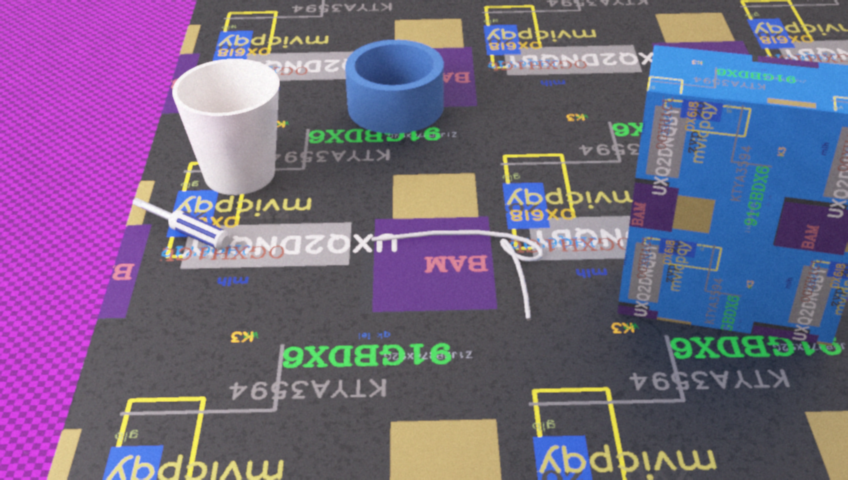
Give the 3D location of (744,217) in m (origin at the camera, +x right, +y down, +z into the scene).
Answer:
(0.222, -0.016, 0.744)

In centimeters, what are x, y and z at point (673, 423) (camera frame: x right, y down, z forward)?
(17.3, 12.7, 74.5)

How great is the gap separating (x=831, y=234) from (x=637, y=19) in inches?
20.12

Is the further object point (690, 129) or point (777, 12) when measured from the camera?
point (777, 12)

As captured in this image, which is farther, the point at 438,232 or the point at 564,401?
the point at 438,232

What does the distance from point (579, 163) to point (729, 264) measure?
23.8 cm

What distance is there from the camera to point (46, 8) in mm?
2690

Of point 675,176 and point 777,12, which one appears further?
point 777,12

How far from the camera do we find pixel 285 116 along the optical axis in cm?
104.9

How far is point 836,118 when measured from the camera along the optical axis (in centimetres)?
68.0

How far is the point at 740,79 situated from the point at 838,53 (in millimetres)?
479

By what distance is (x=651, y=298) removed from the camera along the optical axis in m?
0.811

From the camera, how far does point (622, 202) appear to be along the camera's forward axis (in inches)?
36.83

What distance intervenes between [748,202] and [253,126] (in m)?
0.408

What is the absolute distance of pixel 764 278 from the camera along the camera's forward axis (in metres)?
0.773

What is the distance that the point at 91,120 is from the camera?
2296mm

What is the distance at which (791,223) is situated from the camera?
73.8 cm
